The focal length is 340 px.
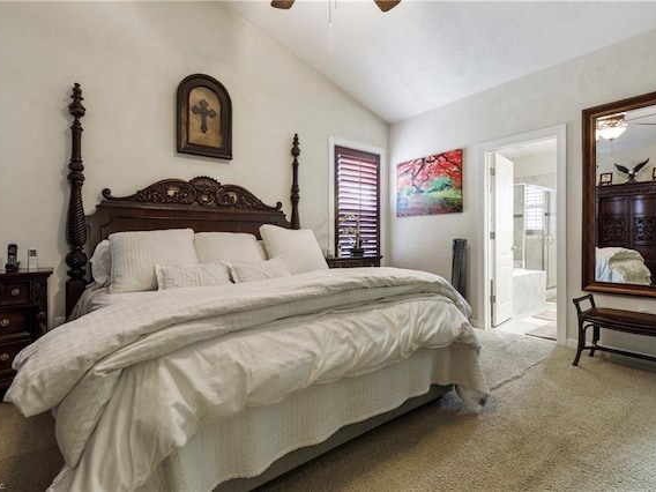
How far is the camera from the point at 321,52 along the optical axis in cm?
393

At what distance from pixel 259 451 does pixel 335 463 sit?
1.52 feet

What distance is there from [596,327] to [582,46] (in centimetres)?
245

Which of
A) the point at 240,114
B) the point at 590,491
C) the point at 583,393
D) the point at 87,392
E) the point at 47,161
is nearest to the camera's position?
the point at 87,392

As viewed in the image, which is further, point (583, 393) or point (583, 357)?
point (583, 357)

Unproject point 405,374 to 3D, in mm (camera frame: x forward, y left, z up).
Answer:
(1845, -421, -693)

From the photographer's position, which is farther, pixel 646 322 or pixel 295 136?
pixel 295 136

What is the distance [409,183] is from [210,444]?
4.06m

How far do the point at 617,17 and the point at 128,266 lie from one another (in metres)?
4.18

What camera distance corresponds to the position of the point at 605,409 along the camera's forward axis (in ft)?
6.72

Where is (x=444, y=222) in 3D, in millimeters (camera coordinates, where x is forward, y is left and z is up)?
(4263, -1452, 297)

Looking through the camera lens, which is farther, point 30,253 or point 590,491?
point 30,253

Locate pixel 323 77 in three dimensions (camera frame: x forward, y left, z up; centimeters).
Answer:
(432, 5, 211)

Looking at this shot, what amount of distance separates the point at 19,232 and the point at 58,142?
29.9 inches

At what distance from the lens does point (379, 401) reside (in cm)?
172

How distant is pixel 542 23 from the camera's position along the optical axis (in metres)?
2.86

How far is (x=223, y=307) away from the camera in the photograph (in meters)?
1.29

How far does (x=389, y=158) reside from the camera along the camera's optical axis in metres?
4.95

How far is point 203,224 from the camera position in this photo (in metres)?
3.37

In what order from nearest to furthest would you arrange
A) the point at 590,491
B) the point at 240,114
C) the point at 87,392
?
the point at 87,392, the point at 590,491, the point at 240,114

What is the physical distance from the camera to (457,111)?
13.4ft

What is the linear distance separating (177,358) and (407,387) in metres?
1.22

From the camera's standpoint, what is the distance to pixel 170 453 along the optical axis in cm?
107
